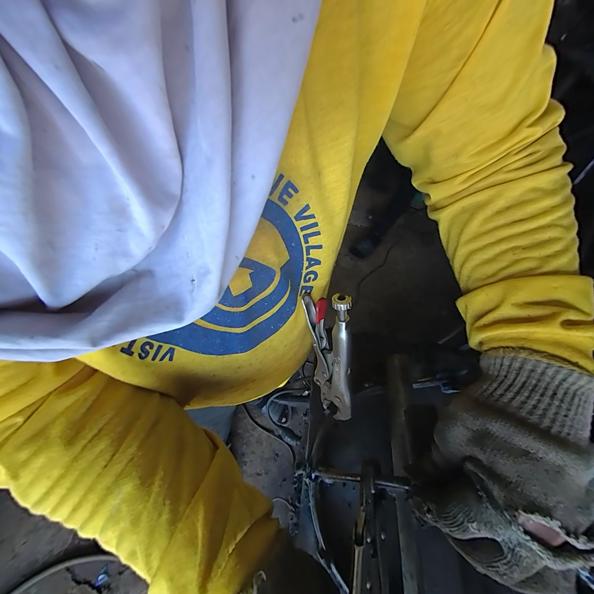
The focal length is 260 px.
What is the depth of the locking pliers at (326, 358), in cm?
26.6
